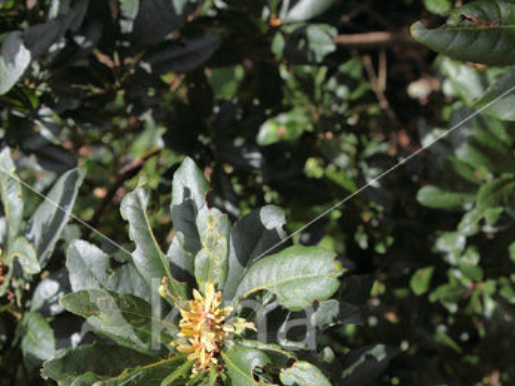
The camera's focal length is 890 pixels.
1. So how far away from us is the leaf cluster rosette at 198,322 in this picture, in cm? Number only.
48.9
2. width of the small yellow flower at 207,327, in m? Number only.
0.042
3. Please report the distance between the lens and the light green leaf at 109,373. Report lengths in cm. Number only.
48.6
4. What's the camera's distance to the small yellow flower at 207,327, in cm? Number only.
48.5
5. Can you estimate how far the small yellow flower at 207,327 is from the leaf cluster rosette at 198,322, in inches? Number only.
0.3
